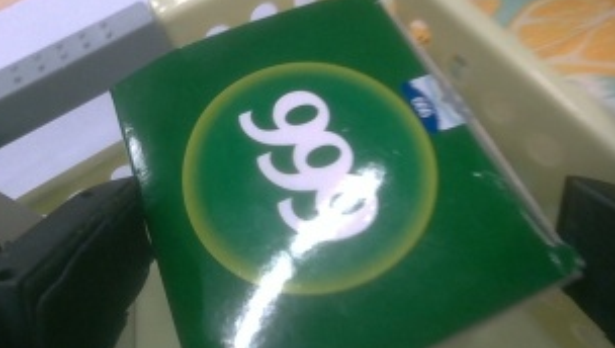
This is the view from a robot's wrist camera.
From the camera's viewpoint, the farther of the spot at pixel column 575, row 5 and the spot at pixel column 203, row 179 is the spot at pixel column 575, row 5.
From where the picture was taken, the spot at pixel column 199, row 203 is about 3.5 inches away.
The actual distance between the spot at pixel column 393, row 154 and the spot at pixel column 575, row 5 is close to 7.0 inches.
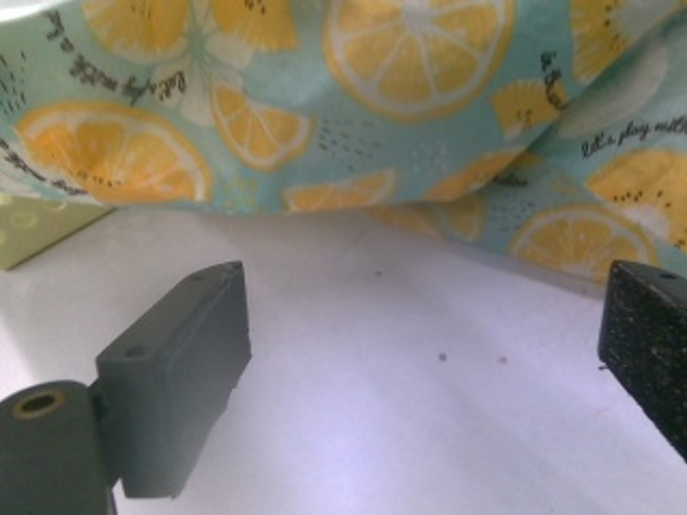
From where the picture was taken, the spot at pixel column 645, row 247 is about 5.9 inches away.
The actual distance between the spot at pixel column 537, row 217 and the spot at pixel column 670, row 26 is close to 2.8 inches.
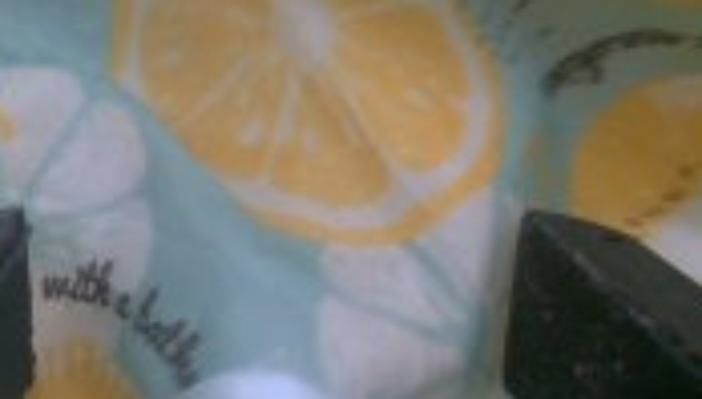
From where the picture was taken, the spot at pixel column 562, row 118 is about 5.4 inches away.
The actual distance between the spot at pixel column 195, row 110 and the spot at pixel column 542, row 102 is close to 2.0 inches.
